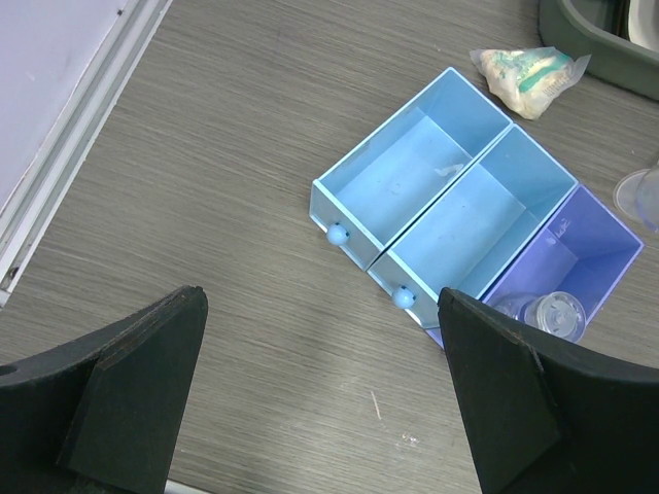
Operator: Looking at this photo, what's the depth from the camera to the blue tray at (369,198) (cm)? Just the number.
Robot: 38.2
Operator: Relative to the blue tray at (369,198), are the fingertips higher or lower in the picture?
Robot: lower
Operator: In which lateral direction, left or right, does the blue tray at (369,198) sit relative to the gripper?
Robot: right
